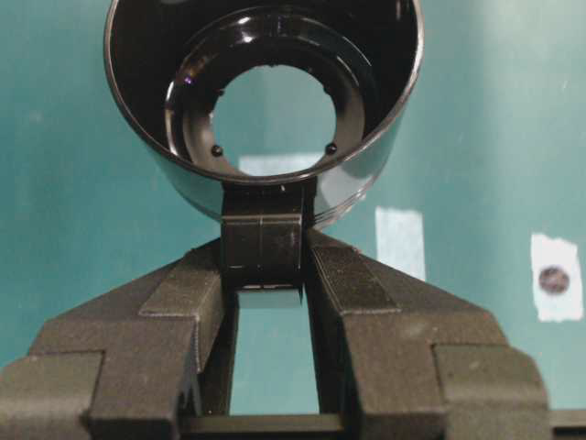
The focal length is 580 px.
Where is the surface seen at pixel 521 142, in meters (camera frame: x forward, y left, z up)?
(0.224, -0.092, 0.028)

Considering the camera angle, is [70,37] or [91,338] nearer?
[91,338]

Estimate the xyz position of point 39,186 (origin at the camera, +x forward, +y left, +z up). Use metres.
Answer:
(0.240, 0.100, 0.012)

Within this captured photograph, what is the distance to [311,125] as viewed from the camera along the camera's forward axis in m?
0.230

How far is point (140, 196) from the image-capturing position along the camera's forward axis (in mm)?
236

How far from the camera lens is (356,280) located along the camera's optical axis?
4.08 inches

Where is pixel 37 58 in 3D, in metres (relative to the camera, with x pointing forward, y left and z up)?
(0.246, 0.103, 0.067)

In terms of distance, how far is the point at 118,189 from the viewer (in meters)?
0.237

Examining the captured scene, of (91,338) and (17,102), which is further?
(17,102)

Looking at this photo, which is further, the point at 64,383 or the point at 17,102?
the point at 17,102

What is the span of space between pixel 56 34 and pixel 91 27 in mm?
15

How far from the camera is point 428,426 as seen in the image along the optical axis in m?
0.070

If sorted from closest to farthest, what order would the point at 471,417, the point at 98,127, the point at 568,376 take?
the point at 471,417 < the point at 568,376 < the point at 98,127

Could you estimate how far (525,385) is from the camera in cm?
7.2

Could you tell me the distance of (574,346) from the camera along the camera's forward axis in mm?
214

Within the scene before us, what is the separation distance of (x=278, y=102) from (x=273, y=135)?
0.014 meters

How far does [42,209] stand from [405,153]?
14.8 centimetres

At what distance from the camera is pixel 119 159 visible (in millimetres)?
238

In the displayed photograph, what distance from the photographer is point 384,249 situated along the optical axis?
0.225 meters

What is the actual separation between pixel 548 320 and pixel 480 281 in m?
0.028

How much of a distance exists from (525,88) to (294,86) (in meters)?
0.090

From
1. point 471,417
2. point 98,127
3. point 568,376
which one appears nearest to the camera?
point 471,417
